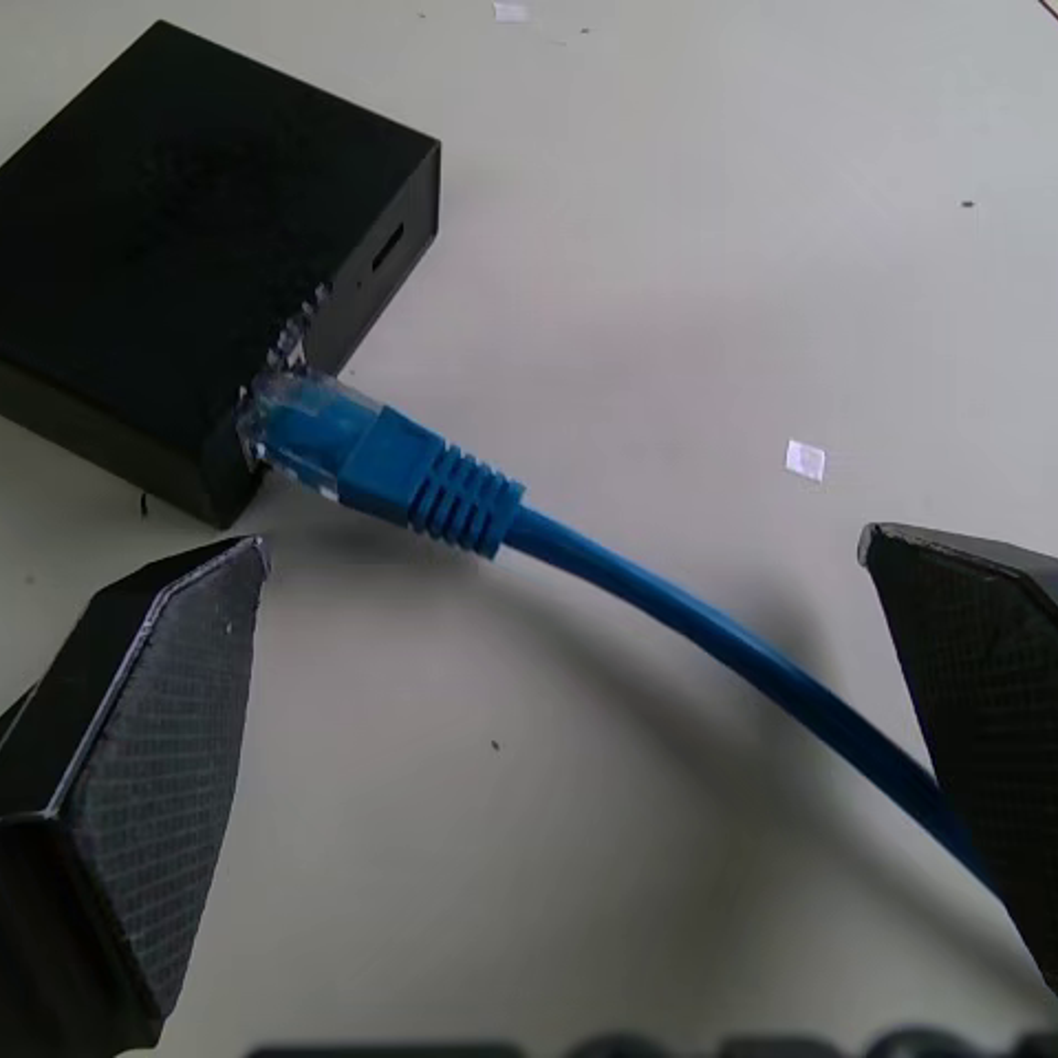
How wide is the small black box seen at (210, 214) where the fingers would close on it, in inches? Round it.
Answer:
Looks like 2 in.
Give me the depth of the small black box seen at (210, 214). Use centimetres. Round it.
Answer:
About 11 cm.
